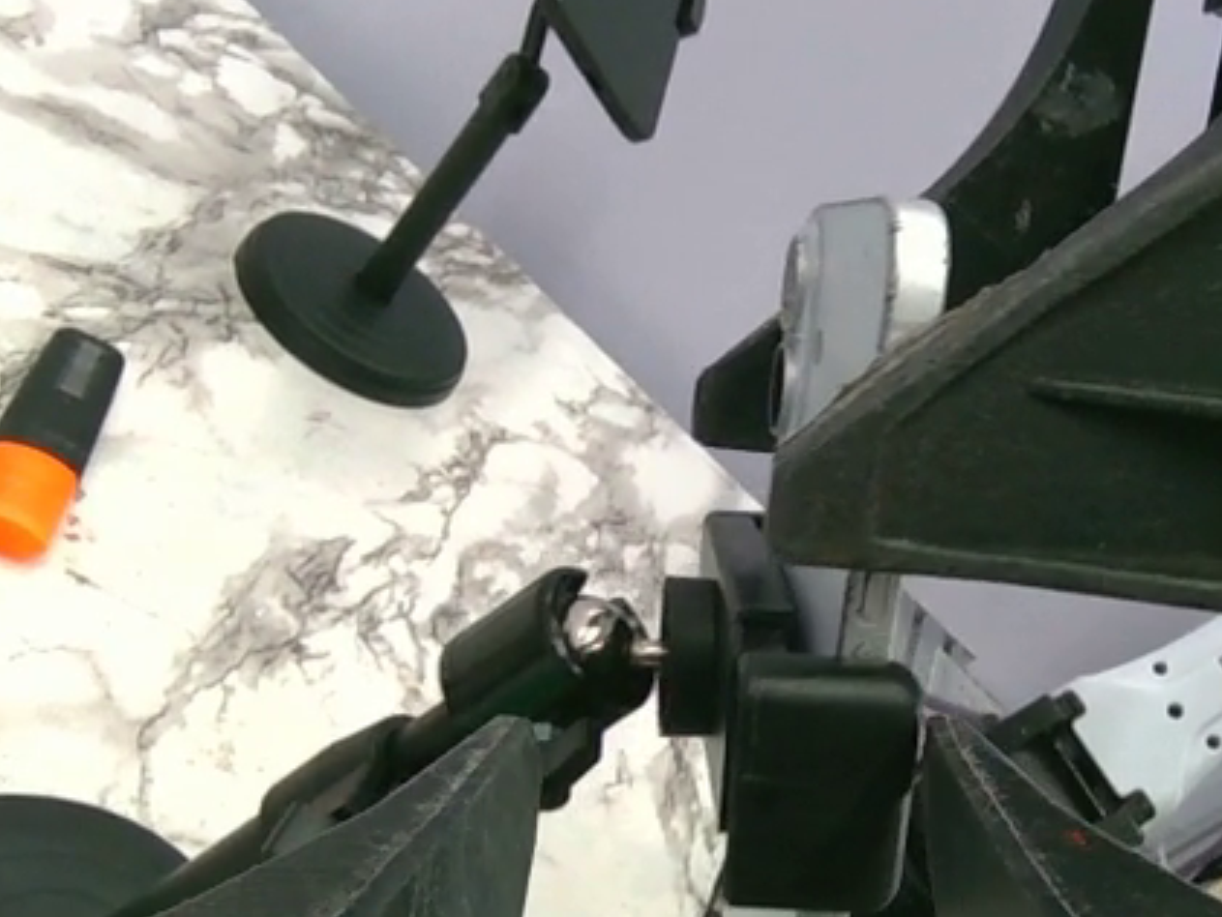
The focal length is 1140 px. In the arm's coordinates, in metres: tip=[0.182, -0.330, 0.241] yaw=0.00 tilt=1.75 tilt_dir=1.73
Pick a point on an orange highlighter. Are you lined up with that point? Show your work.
Orange highlighter: at (7, 512)
Spot straight below the gripper: (730, 744)
Error right in the image ≈ -0.122 m
Error up in the image ≈ 0.179 m
Image right, in the arm's axes = (cos(yaw), sin(yaw)) = (cos(0.00), sin(0.00)) = (1.000, 0.000)
Image up, in the arm's axes = (-sin(yaw), cos(yaw)) = (0.000, 1.000)
Move = error right × image right + error up × image up = -0.122 × (1.000, 0.000) + 0.179 × (0.000, 1.000) = (-0.122, 0.179) m
Goal = tip + move = (0.182, -0.330) + (-0.122, 0.179) = (0.060, -0.151) m
Length of the move = √((-0.122)² + 0.179²) = 0.217 m
Lined up (within 0.02 m)? 0.217 ≥ 0.02, so no
